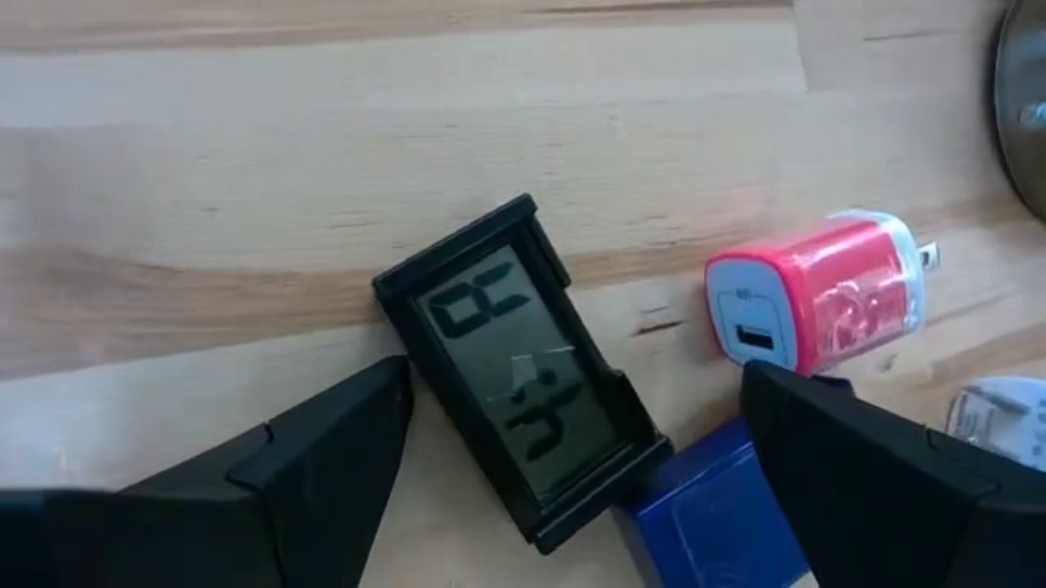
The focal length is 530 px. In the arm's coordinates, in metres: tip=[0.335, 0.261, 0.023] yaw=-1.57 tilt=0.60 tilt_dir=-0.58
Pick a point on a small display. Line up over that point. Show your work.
Small display: at (523, 392)
Where the gripper would land: (574, 390)
Error right in the image ≈ -0.012 m
Error up in the image ≈ -0.001 m
Image right, in the arm's axes = (cos(yaw), sin(yaw)) = (cos(-1.57), sin(-1.57)) = (0.001, -1.000)
Image up, in the arm's axes = (-sin(yaw), cos(yaw)) = (1.000, 0.001)
Move = error right · image right + error up · image up = -0.012 · (0.001, -1.000) + (-0.001) · (1.000, 0.001) = (-0.001, 0.012) m
Goal = tip + move = (0.335, 0.261) + (-0.001, 0.012) = (0.334, 0.273) m
Distance to move = √((-0.001)² + 0.012²) = 0.012 m
Lined up already (within 0.02 m)? 0.012 < 0.02, so yes
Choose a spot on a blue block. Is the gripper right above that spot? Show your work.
Blue block: at (718, 507)
Where the gripper would land: (574, 390)
Error right in the image ≈ 0.026 m
Error up in the image ≈ -0.024 m
Image right, in the arm's axes = (cos(yaw), sin(yaw)) = (cos(-1.57), sin(-1.57)) = (0.001, -1.000)
Image up, in the arm's axes = (-sin(yaw), cos(yaw)) = (1.000, 0.001)
Move = error right · image right + error up · image up = 0.026 · (0.001, -1.000) + (-0.024) · (1.000, 0.001) = (-0.024, -0.026) m
Goal = tip + move = (0.335, 0.261) + (-0.024, -0.026) = (0.311, 0.235) m
Distance to move = √((-0.024)² + (-0.026)²) = 0.035 m
Lined up (within 0.02 m)? 0.035 ≥ 0.02, so no
